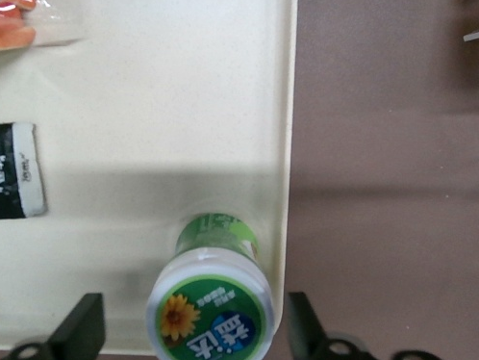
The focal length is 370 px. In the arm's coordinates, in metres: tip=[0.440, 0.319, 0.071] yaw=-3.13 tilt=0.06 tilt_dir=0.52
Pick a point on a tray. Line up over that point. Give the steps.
Tray: pixel (161, 115)
Where the gripper would land: (198, 301)
Error right in the image ≈ -0.028 m
Error up in the image ≈ 0.077 m
Image right, in the arm's axes = (cos(yaw), sin(yaw)) = (cos(-3.13), sin(-3.13)) = (-1.000, -0.012)
Image up, in the arm's axes = (-sin(yaw), cos(yaw)) = (0.012, -1.000)
Move = error right × image right + error up × image up = -0.028 × (-1.000, -0.012) + 0.077 × (0.012, -1.000) = (0.029, -0.077) m
Goal = tip + move = (0.440, 0.319) + (0.029, -0.077) = (0.469, 0.242) m
Distance to move = √(0.029² + (-0.077)²) = 0.082 m
Lined up already (within 0.02 m)? 0.082 ≥ 0.02, so no
